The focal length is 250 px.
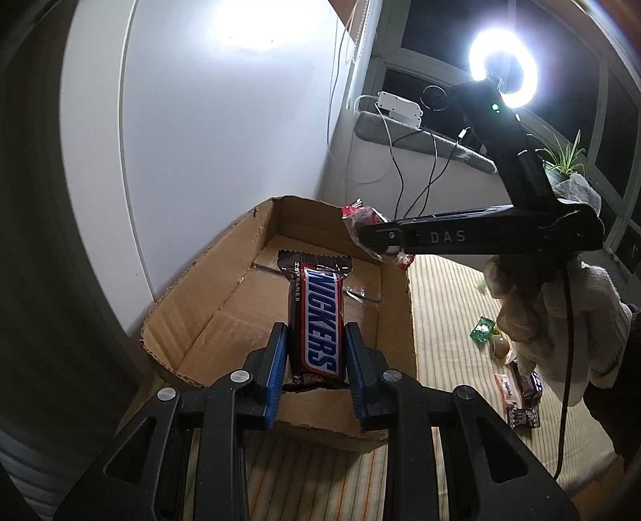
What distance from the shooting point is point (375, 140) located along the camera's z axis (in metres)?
0.58

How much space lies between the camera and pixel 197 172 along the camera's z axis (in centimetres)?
16.8

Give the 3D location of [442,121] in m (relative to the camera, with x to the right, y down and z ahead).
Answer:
(0.738, -0.839, 1.113)

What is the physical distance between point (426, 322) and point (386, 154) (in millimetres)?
502

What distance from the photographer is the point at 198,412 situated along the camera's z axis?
62 mm

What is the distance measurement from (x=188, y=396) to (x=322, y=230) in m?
0.28

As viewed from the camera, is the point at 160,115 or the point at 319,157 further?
the point at 319,157

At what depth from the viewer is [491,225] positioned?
3.73 inches

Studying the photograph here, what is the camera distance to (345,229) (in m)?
0.32

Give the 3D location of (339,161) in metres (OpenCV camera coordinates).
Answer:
(0.065, -0.291, 0.644)

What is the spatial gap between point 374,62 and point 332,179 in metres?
0.89

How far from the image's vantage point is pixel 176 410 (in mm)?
59

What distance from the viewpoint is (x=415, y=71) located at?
932 mm

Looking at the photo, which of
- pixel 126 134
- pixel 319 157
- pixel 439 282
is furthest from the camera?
pixel 319 157

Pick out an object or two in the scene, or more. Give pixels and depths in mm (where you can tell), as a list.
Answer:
- ring light (503,68)
- open cardboard box (192,305): 178 mm
- striped cloth (449,321): 271 mm

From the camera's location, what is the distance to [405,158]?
0.59 meters

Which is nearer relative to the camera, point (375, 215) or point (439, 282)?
point (375, 215)

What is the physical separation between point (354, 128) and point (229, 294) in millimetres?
557
